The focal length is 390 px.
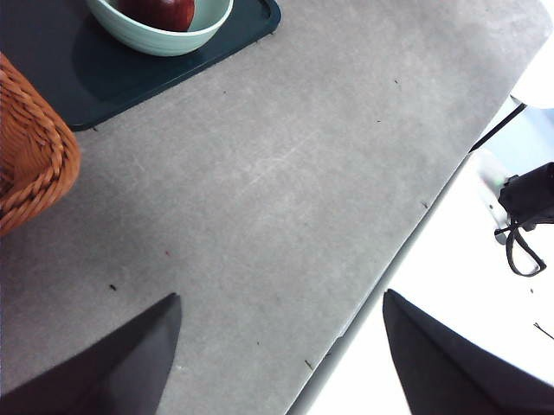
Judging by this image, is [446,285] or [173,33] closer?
[173,33]

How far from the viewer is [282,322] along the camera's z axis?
0.31 m

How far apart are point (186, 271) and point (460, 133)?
38.9 cm

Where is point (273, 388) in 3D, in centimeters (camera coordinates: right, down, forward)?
(-0.8, 13.5, 29.4)

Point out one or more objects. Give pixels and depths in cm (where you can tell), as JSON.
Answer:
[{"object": "dark maroon plum", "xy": [162, 11]}, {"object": "dark tray", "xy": [113, 73], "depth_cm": 32.1}, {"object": "teal bowl", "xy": [165, 32], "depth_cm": 29.3}]

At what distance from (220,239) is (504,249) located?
0.34 m

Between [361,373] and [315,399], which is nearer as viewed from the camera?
[315,399]

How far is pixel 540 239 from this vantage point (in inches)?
19.30

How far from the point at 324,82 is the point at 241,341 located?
281mm

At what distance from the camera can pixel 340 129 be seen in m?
0.41

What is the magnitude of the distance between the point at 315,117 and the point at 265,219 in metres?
0.13

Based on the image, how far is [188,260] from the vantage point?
299mm

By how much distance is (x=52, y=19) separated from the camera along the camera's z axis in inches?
12.34

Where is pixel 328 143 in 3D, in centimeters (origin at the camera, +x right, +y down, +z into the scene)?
(4.6, -6.5, 39.9)

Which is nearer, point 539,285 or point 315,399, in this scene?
point 315,399

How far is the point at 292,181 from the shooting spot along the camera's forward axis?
0.36 metres

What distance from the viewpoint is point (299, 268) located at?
337mm

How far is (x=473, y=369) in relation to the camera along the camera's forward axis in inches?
3.04
